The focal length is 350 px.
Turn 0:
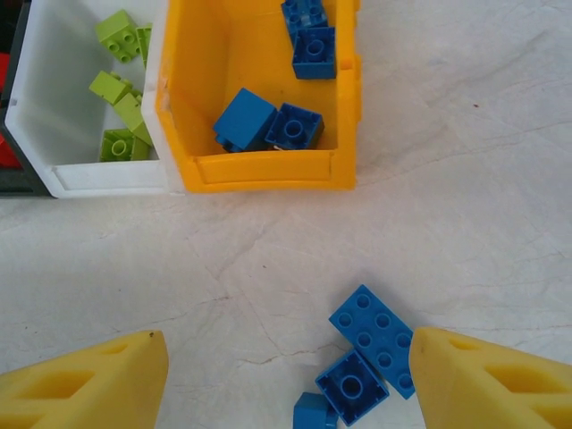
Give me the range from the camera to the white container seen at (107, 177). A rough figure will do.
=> The white container seen at (107, 177) sits about 26 cm away.
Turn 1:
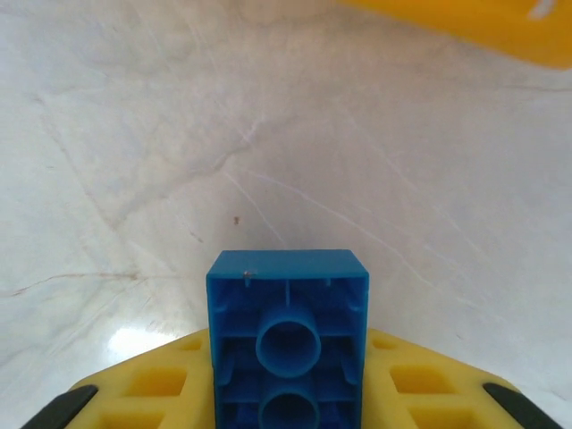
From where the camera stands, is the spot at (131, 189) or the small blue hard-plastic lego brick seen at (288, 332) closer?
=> The small blue hard-plastic lego brick seen at (288, 332) is closer to the camera.
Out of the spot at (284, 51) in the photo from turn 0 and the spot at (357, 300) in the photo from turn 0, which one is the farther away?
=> The spot at (284, 51) in the photo from turn 0.
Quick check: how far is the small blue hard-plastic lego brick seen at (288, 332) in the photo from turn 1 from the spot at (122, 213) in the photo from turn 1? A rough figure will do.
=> About 6 cm.
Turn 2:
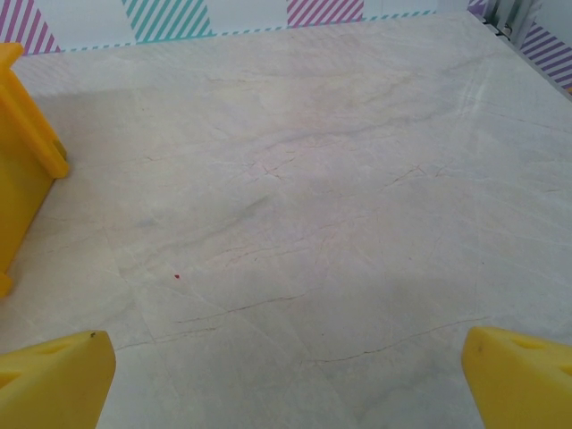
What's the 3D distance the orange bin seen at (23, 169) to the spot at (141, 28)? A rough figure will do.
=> That's roughly 26 cm.
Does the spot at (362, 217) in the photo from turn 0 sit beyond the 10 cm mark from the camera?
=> Yes
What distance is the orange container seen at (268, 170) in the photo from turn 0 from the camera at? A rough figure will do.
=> 23 cm from the camera.
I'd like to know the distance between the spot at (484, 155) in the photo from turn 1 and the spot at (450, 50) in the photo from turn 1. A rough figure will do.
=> They're about 3 cm apart.
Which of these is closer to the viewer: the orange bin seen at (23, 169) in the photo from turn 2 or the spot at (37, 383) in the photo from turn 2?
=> The spot at (37, 383) in the photo from turn 2 is closer.
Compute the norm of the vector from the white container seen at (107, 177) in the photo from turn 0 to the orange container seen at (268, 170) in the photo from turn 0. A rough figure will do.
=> They're about 13 cm apart.
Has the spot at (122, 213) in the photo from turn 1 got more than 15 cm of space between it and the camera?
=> No
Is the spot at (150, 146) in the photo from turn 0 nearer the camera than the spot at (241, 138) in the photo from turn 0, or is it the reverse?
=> Pretty sure it's the spot at (241, 138) in the photo from turn 0.
